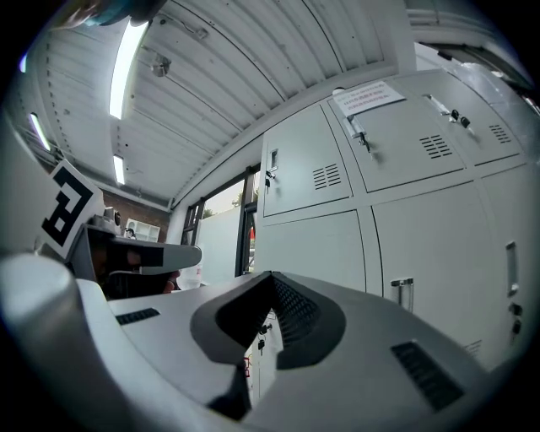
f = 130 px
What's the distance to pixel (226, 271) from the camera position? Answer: 64.5 in.
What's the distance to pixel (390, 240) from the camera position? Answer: 7.4 in.
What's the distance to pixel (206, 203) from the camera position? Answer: 112.7 in.
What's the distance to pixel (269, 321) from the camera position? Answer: 10.9 in.
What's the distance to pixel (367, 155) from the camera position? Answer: 10.1 in.
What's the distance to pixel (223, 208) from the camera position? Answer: 88.5 in.
